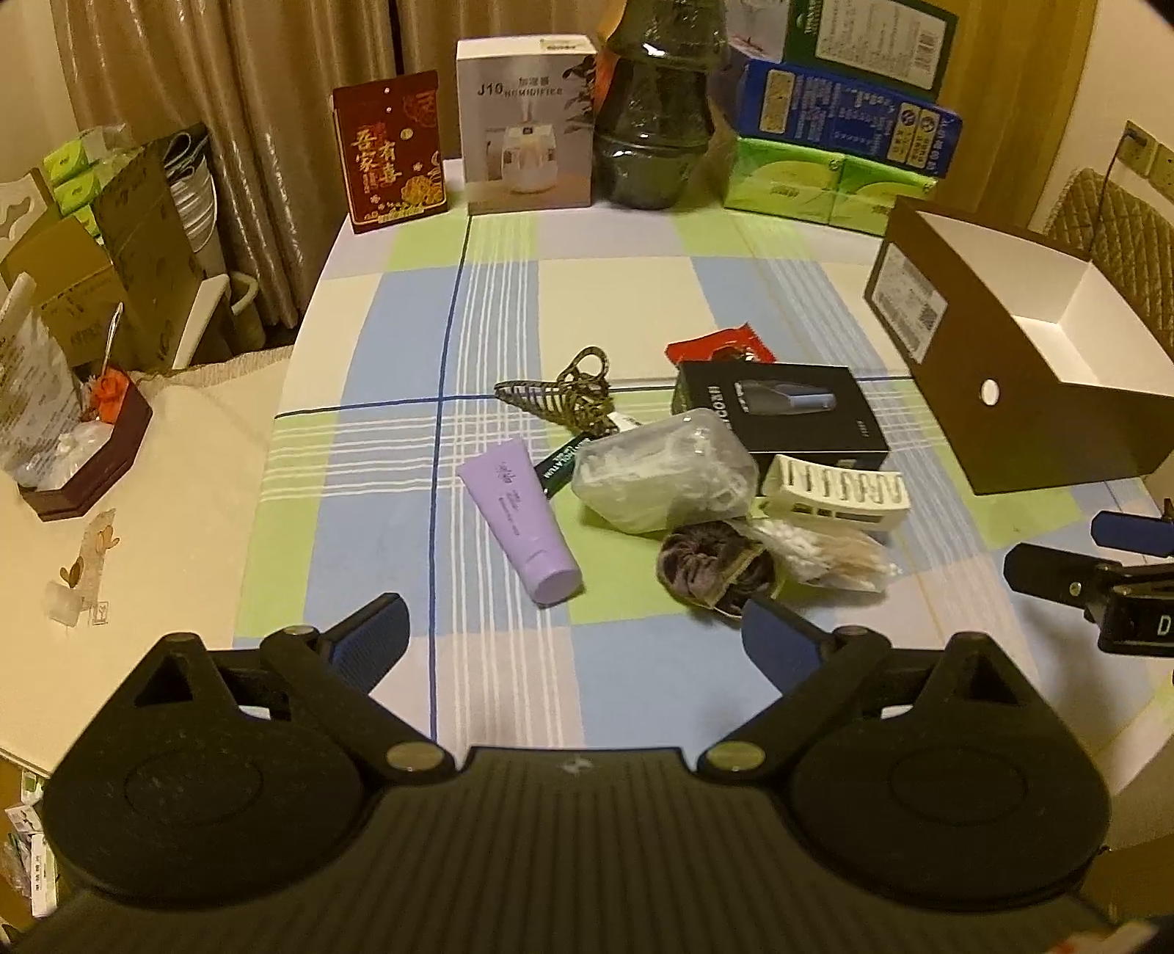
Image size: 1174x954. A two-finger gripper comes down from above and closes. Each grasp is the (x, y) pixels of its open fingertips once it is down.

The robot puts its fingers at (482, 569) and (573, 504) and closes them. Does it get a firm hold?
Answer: No

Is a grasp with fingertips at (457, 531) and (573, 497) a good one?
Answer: No

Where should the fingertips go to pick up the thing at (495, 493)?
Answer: [[508, 597], [588, 566]]

